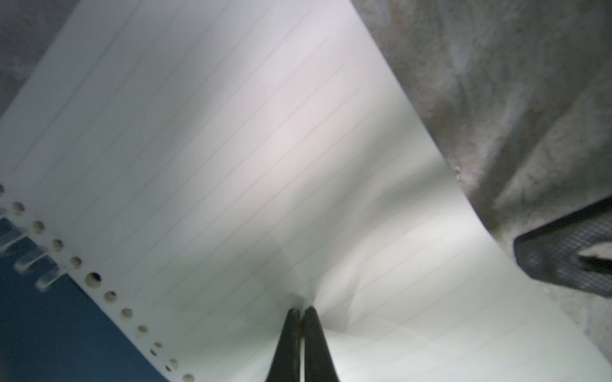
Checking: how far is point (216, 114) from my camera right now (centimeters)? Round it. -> ~7cm
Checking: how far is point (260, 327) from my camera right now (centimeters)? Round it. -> ~9cm
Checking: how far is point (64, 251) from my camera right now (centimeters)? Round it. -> ~8cm
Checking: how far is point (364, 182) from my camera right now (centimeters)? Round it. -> ~8cm
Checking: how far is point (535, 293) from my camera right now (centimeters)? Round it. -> ~9cm
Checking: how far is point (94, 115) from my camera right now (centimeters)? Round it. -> ~7cm
